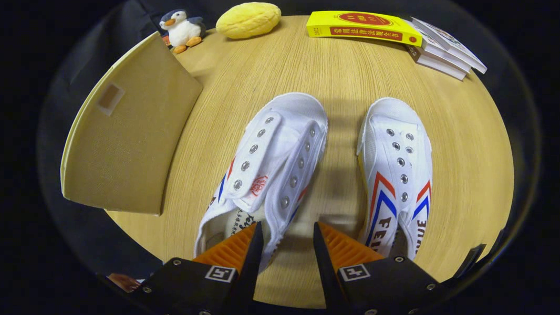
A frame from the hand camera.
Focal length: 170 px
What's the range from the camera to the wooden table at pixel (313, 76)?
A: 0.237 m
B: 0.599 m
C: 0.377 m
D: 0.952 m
A: 0.237 m
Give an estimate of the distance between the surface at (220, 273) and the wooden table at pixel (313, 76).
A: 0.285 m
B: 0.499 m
A: 0.285 m
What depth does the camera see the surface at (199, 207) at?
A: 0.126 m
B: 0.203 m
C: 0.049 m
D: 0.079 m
B: 0.203 m
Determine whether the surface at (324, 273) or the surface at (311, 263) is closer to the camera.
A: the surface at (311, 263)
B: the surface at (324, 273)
B: the surface at (324, 273)
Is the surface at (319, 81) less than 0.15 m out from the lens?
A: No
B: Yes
A: No
